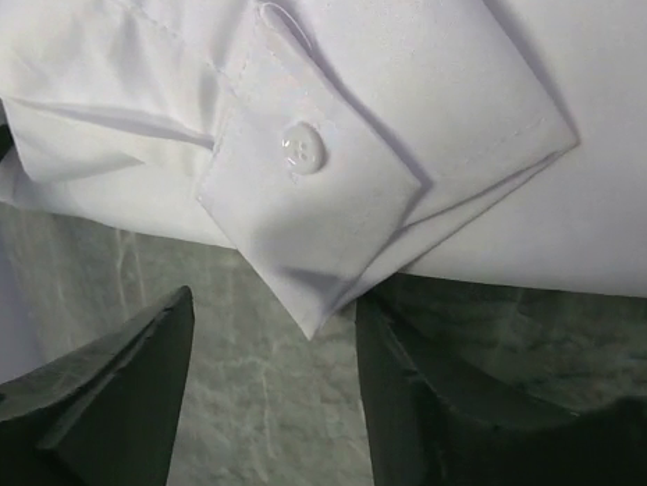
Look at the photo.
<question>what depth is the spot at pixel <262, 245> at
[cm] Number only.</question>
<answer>14.9</answer>
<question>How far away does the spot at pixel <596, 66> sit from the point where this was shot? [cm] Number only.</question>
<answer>8.2</answer>
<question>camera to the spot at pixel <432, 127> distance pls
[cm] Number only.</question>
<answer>9.8</answer>
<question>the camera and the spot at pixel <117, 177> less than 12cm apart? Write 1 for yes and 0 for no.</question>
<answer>0</answer>
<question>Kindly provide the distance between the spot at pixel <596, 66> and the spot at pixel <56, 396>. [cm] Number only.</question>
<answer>9.2</answer>
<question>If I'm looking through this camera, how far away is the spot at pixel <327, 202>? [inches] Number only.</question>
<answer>4.9</answer>
